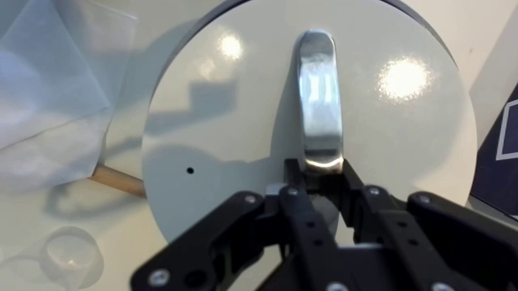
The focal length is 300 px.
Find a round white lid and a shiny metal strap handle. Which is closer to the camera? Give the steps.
Round white lid: at (221, 136), depth ≈ 18.2 cm
Shiny metal strap handle: at (319, 92), depth ≈ 15.8 cm
Comparison: 15.8 < 18.2
Closer: shiny metal strap handle
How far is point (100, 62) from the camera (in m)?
0.277
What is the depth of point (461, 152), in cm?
19.0
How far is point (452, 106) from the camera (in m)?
0.182
